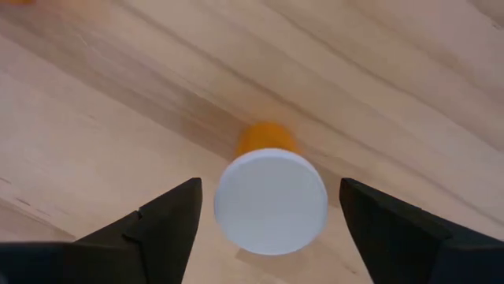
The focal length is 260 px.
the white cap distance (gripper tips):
0.4 inches
